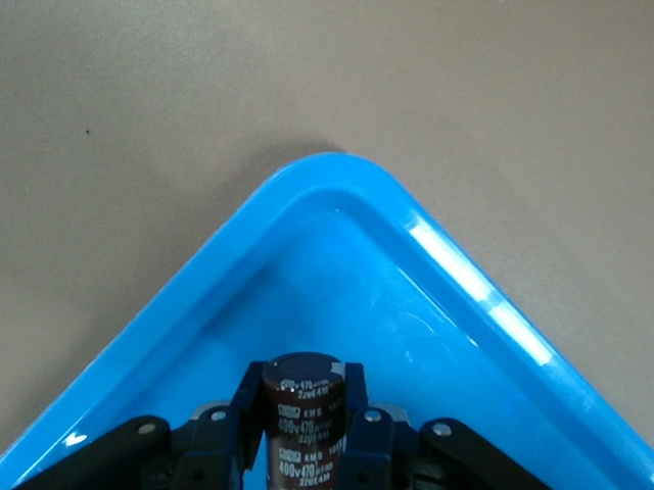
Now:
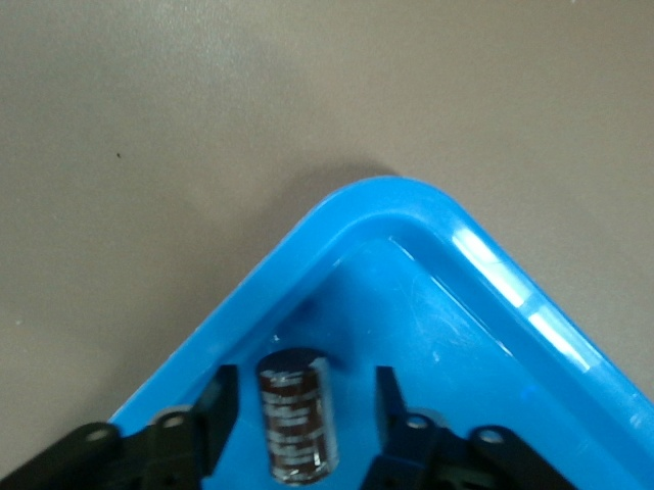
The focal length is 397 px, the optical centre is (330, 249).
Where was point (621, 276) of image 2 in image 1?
[545, 246]
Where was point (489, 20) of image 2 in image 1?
[429, 15]
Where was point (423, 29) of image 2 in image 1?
[369, 20]
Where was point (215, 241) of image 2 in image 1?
[179, 213]
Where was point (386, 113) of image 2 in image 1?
[336, 97]
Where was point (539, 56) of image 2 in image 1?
[472, 48]
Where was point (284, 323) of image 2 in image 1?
[244, 288]
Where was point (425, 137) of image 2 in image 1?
[371, 119]
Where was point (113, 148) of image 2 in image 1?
[83, 125]
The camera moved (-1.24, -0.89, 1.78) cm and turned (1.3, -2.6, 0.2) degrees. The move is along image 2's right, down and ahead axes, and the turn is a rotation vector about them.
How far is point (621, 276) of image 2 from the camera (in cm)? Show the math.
Match in image 1: (545, 246)
Lens distortion: small
Corrected for the turn = (545, 246) rotated by (-1.3, 2.6, -0.2) degrees = (569, 254)
Disparity in x = 569 - 621 = -52 px
Pixels from centre = 569 - 330 = 239 px
Depth = (focal length · move right - pixels from centre · move ahead) / disparity = (397 · (-1.24) - 239 · 1.78) / (-52) = (-492.28 - 425.42) / (-52) = -917.7 / (-52) = 17.6 cm
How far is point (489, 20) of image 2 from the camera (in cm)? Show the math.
Match in image 1: (429, 15)
Lens distortion: small
Corrected for the turn = (429, 15) rotated by (-1.3, 2.6, -0.2) degrees = (446, 24)
Disparity in x = 446 - 489 = -43 px
Pixels from centre = 446 - 330 = 116 px
Depth = (focal length · move right - pixels from centre · move ahead) / disparity = (397 · (-1.24) - 116 · 1.78) / (-43) = (-492.28 - 206.48) / (-43) = -698.76 / (-43) = 16.3 cm
